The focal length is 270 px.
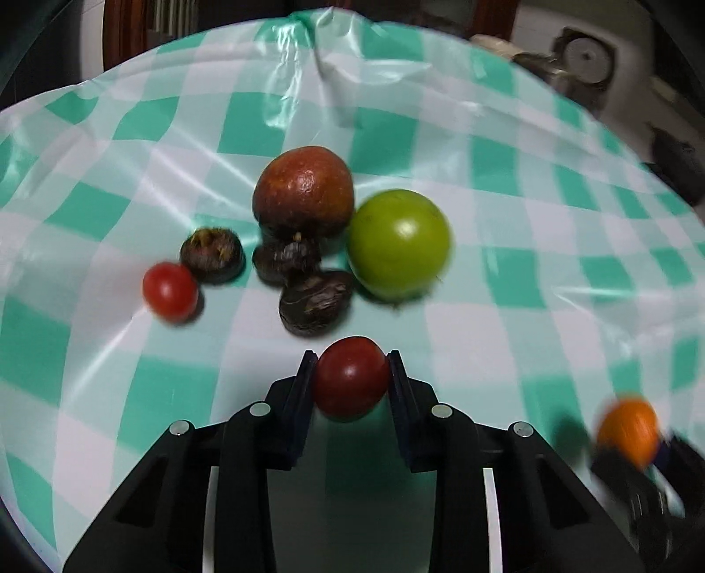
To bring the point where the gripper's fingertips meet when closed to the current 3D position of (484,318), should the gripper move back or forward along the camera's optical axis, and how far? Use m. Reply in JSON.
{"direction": "forward", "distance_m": 0.035}

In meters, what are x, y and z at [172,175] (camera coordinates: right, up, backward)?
(-0.141, 0.092, -0.163)

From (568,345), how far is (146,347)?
0.935 feet

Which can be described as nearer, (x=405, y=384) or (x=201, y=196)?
(x=405, y=384)

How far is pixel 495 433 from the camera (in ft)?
0.226

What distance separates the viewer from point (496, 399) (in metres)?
0.129

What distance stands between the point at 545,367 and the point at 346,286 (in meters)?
0.142

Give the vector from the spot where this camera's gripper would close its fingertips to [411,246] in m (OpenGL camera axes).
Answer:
(0.030, 0.058, -0.005)

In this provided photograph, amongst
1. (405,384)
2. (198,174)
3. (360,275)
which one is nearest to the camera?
(405,384)

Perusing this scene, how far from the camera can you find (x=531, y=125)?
7.57 inches

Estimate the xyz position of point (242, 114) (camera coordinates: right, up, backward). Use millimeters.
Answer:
(-89, 143, -170)

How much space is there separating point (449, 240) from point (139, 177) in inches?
9.02

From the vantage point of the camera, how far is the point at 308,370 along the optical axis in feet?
0.335

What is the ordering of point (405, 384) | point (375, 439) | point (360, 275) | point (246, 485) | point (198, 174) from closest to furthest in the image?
point (246, 485), point (405, 384), point (375, 439), point (360, 275), point (198, 174)

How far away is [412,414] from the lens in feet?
0.251

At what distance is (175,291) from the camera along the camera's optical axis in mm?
124

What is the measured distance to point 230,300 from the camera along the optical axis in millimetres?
152

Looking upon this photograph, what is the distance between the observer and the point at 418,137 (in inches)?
7.62

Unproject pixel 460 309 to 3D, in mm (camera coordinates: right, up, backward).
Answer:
(70, -11, -167)

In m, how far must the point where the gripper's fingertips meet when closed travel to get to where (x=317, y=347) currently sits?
0.022

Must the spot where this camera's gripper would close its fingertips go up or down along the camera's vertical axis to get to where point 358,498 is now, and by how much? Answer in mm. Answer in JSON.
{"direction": "down", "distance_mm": 54}

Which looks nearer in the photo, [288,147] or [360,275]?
[360,275]

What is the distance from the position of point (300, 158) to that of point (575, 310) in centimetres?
24.1

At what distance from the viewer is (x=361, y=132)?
0.608 ft

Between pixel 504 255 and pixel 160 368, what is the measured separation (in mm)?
253

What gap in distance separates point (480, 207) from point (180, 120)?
0.886 ft

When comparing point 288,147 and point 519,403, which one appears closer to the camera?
point 519,403
